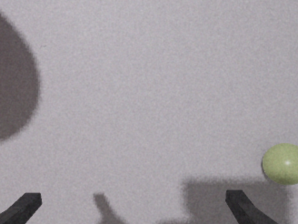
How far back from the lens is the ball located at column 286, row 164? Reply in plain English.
The distance between the lens and the ball located at column 286, row 164 is 15.5 centimeters.

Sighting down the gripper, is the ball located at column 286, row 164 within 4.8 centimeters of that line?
no

